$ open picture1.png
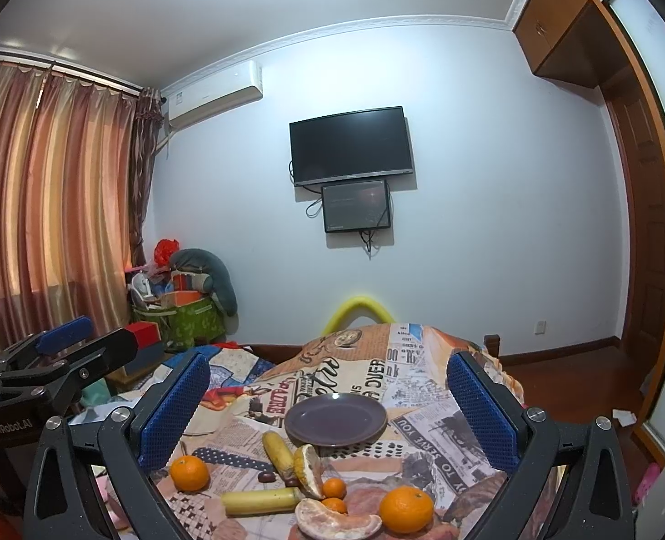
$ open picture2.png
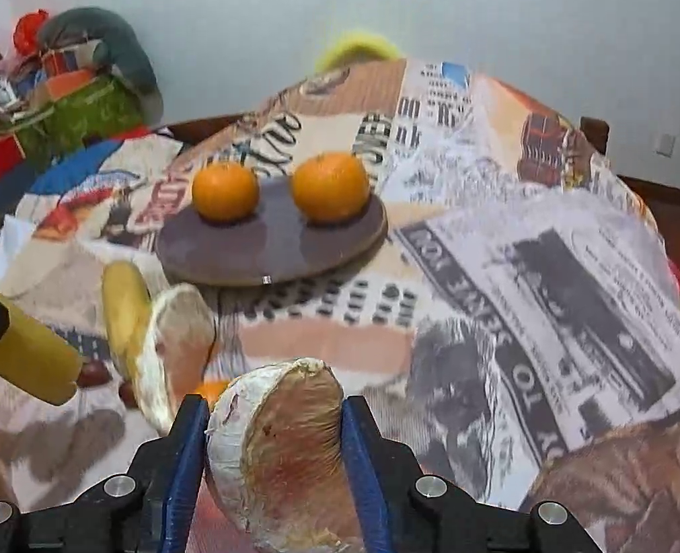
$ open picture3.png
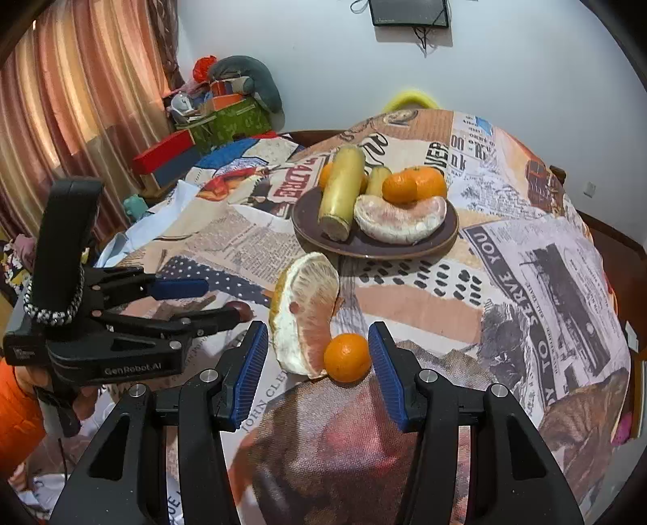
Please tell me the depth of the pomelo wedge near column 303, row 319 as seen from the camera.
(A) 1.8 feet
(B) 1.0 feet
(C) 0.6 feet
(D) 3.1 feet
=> C
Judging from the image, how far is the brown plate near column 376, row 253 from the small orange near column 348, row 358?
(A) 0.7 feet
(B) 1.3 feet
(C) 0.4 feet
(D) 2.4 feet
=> C
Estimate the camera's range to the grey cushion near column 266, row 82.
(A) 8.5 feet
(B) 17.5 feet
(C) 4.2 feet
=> C
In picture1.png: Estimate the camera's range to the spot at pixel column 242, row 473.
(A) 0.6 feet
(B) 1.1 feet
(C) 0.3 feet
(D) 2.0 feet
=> B
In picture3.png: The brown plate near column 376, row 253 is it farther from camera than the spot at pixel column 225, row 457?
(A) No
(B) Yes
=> B
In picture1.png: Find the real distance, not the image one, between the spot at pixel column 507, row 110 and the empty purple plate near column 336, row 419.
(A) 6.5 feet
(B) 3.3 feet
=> A
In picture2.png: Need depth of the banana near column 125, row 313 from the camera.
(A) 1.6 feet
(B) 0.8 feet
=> B
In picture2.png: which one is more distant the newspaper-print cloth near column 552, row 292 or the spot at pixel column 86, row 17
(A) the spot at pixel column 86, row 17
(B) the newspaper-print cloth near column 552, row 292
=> A
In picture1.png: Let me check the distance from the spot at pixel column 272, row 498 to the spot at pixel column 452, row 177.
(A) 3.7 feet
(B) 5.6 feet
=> B
